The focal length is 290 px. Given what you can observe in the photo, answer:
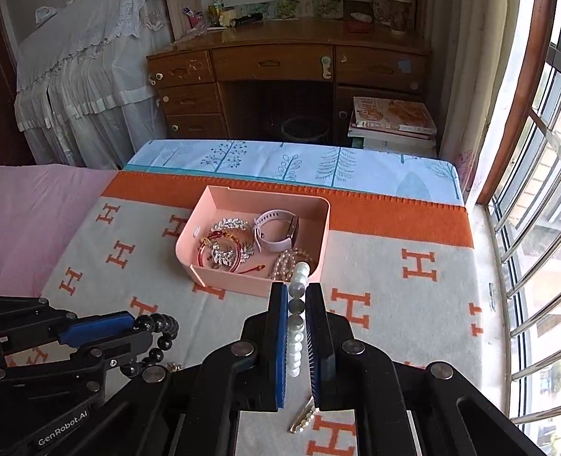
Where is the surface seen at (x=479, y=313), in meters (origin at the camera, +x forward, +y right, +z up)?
(0.289, 0.253, -0.112)

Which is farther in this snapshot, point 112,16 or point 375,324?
point 112,16

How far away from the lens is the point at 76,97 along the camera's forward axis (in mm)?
1238

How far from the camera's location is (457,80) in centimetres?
52.8

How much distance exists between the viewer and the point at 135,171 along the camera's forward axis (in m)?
0.562

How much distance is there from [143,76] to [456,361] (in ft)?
5.292

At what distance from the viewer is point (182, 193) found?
1.608ft

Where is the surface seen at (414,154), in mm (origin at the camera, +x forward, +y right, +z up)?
(806, 419, 229)

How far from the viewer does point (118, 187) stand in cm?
52.8

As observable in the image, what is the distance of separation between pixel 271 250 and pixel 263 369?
30.5 centimetres

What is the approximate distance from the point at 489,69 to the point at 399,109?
0.429 meters

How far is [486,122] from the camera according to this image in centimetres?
47.8

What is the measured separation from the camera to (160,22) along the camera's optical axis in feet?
3.723

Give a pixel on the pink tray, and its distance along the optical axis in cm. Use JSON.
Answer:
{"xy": [206, 249], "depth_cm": 39.1}

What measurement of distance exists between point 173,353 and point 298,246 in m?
0.216

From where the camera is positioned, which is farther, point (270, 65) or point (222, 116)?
point (222, 116)

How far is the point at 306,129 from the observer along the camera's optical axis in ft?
4.389

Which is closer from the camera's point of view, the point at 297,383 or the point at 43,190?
the point at 297,383
